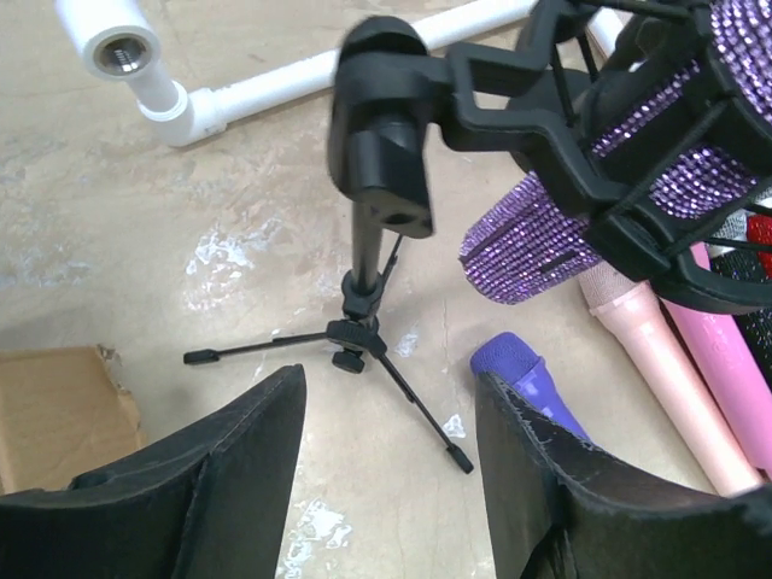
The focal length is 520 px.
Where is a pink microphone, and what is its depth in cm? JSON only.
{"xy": [708, 331], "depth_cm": 34.8}
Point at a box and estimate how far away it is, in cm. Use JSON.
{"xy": [16, 419], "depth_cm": 23.3}
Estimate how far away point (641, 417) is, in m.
0.398
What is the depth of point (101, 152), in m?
0.397
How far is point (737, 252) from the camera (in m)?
0.394
